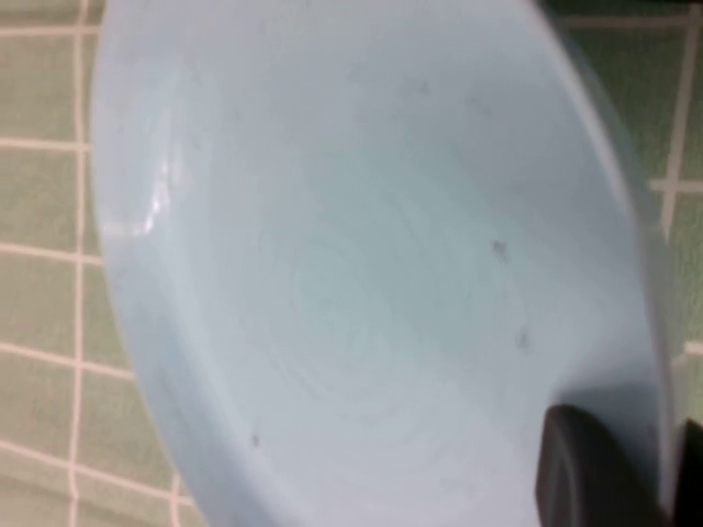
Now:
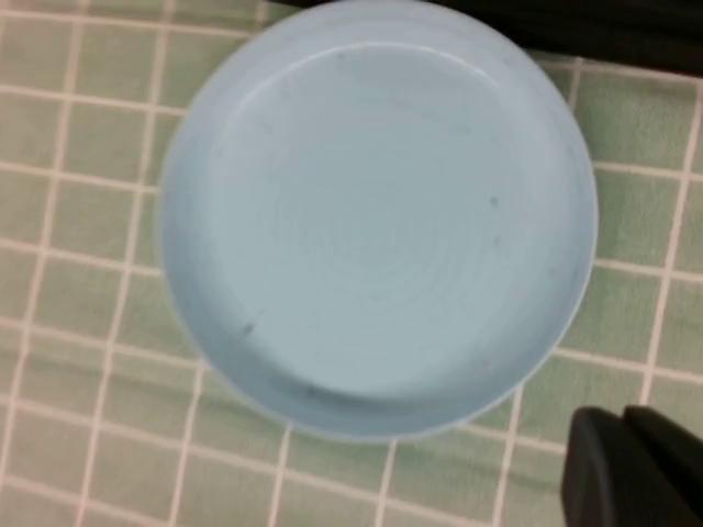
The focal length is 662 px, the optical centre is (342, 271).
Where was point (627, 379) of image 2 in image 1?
out of view
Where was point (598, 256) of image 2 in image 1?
out of view
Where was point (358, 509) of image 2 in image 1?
out of view
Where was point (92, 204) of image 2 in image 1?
[29, 282]
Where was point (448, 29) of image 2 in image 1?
out of view
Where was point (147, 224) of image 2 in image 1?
[95, 307]
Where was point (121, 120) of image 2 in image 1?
[46, 167]
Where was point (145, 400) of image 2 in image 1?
out of view
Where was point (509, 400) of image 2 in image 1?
hidden
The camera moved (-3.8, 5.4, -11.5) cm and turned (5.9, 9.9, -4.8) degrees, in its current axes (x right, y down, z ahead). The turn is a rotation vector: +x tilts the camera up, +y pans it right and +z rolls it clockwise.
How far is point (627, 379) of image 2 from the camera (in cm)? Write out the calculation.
In image 1: out of view, so can't triangulate
Estimated depth ≈ 29.9 cm
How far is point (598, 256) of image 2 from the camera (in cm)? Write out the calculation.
In image 1: out of view, so can't triangulate
Estimated depth ≈ 30.3 cm
